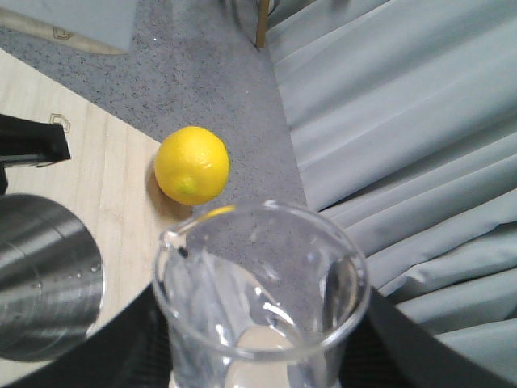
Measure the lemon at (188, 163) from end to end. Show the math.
True size ≈ 6.4 cm
Edge pixels: (158, 148), (226, 182)
Apparent size = √((226 − 158)² + (182 − 148)²) = 76 px
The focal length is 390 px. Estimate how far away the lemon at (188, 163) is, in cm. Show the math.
Depth = focal length × true size ÷ apparent size = 390 × 6.4 ÷ 76 = 32.8 cm
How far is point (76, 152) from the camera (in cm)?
29.9
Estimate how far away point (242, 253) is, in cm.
11.6
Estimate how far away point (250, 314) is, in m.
0.120
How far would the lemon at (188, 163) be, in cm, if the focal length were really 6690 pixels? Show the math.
Depth = focal length × true size ÷ apparent size = 6690 × 6.4 ÷ 76 = 563.4 cm
